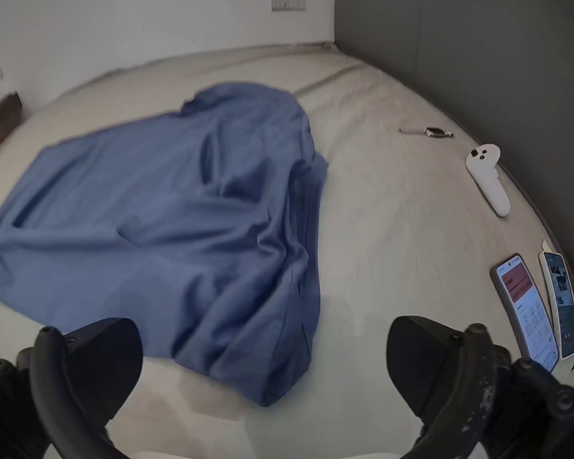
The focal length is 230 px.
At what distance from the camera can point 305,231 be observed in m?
0.200

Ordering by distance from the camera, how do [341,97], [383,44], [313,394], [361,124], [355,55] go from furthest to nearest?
[355,55]
[383,44]
[341,97]
[361,124]
[313,394]

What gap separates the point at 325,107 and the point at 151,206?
347mm

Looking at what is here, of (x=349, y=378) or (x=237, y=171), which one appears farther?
(x=237, y=171)

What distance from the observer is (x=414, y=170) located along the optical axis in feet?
0.895

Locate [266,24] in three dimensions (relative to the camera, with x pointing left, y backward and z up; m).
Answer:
(0.084, -0.831, 1.055)

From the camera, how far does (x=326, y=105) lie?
387 mm

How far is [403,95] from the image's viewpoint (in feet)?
1.520

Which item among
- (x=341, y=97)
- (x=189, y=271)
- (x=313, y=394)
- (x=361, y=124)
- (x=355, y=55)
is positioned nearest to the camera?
(x=313, y=394)

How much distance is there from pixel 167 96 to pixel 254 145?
38.2cm

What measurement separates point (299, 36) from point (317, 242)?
1258 mm

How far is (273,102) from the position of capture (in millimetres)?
363

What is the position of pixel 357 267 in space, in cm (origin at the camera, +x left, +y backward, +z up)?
(-6.2, -19.1, -3.3)

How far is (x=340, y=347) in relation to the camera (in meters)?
0.153

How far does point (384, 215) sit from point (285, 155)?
132 mm

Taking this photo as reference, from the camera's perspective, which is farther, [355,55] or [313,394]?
[355,55]

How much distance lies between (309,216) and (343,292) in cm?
7.7

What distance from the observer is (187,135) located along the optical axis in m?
0.311

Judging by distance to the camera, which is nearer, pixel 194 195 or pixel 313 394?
pixel 313 394

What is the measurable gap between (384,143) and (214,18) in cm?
115.3

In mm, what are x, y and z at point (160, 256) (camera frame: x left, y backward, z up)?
(113, -180, -26)

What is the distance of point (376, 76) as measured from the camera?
56.2 cm

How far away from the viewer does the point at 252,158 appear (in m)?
0.259
